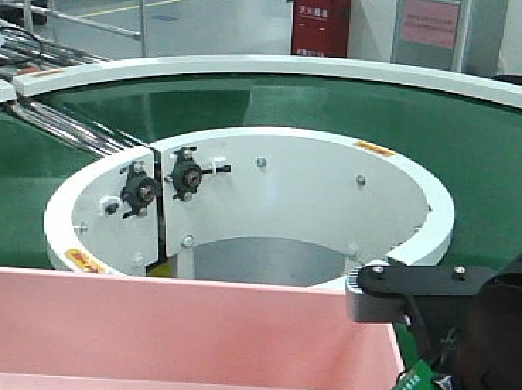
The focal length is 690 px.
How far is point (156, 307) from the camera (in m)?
0.499
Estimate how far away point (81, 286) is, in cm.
48.4
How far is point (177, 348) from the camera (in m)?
0.522
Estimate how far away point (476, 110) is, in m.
1.643
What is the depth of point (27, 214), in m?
1.127
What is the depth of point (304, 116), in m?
1.554
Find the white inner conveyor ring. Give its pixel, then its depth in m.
(269, 202), 1.403 m
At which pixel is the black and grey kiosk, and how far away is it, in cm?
(447, 20), 331.9 cm
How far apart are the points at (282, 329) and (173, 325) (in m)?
0.081
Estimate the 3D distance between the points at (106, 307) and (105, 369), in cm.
6.2
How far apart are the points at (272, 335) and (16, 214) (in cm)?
72.4
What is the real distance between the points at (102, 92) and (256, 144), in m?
0.578
